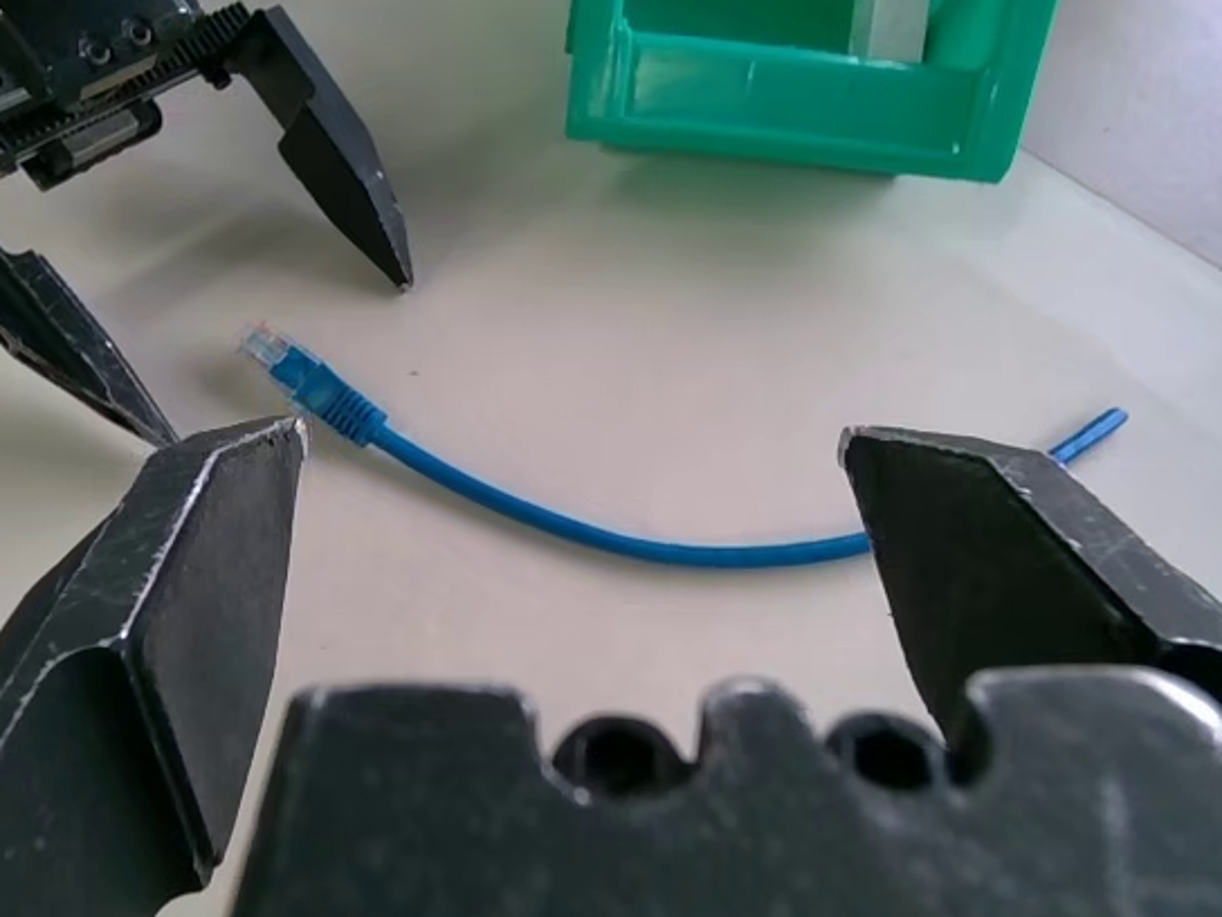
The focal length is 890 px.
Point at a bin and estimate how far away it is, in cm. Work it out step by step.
Pixel: (794, 95)
Endpoints: (567, 38), (1047, 38)
Size in pixels = 1047 - 567 = 480 px
Physical size ~ 11.5 cm
Depth = focal length * physical size / size in pixels = 890 * 11.5 / 480 = 21.3 cm
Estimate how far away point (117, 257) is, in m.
0.244
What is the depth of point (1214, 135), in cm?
27.3
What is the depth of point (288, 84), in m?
0.224
